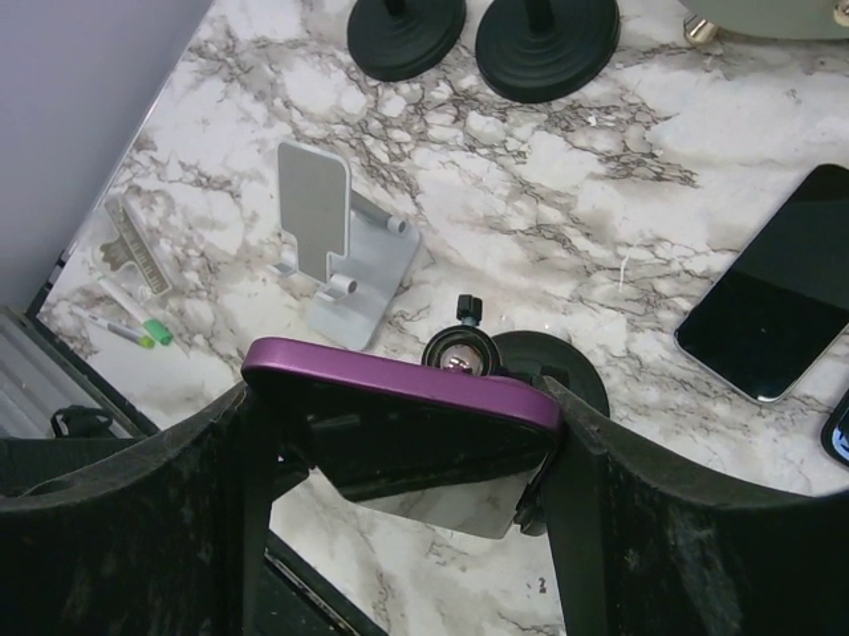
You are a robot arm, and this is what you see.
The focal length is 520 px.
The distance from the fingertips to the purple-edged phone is 0.029 m.
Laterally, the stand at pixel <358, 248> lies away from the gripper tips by 0.050 m to the left.
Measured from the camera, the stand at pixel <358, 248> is 0.423 m away.
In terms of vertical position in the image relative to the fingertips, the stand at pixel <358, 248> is further up.
